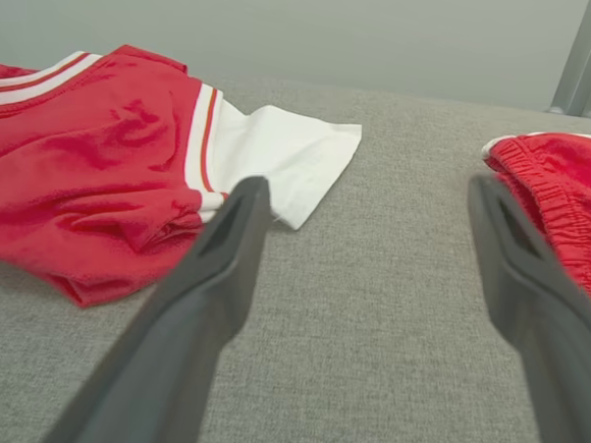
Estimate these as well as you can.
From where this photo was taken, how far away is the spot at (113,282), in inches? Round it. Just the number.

9

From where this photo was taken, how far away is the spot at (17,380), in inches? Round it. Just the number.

8

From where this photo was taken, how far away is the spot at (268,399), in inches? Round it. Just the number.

8

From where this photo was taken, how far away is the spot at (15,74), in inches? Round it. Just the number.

13

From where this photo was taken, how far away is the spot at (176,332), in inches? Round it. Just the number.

3

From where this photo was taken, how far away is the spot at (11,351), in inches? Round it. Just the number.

9

